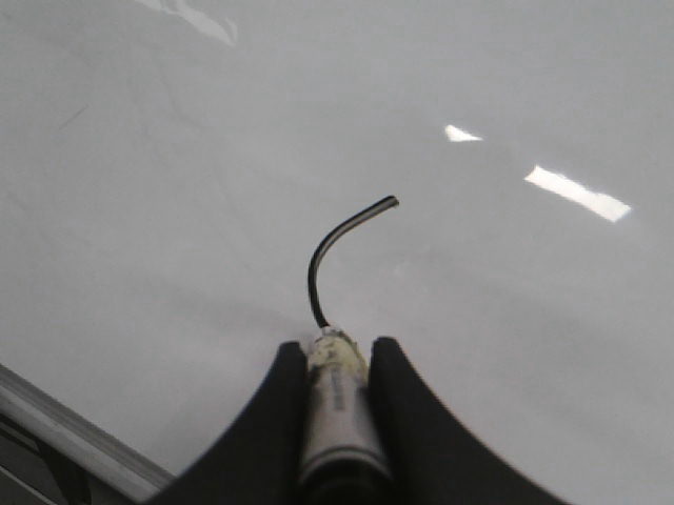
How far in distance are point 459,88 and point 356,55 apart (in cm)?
3.7

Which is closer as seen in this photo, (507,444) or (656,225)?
(656,225)

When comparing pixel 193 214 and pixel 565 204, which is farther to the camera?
pixel 193 214

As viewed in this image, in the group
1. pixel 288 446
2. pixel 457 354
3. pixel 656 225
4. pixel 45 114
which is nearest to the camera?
pixel 288 446

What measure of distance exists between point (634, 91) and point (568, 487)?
0.443ft

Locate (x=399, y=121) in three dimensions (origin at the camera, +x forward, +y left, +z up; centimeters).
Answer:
(17.7, -2.0, 4.1)

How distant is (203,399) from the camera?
213mm

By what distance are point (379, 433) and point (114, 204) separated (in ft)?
0.54

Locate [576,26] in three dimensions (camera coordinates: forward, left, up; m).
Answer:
(0.159, -0.072, 0.066)

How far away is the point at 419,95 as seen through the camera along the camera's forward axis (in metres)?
0.17

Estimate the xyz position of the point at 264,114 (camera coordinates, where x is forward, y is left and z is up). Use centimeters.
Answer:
(18.9, 2.8, 4.7)

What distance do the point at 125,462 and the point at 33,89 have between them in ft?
0.53

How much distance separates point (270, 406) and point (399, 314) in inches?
4.25

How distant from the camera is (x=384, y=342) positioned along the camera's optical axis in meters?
0.11

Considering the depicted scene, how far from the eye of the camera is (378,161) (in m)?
0.18

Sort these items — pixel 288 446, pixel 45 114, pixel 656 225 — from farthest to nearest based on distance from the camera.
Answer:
pixel 45 114 > pixel 656 225 > pixel 288 446

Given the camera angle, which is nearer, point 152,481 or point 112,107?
point 112,107

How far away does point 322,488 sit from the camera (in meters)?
0.07

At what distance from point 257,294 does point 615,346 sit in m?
0.13

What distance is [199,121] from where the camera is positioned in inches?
7.69

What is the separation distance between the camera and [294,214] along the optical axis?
0.19 metres

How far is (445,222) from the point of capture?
7.05 inches

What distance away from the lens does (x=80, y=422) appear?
0.23 meters
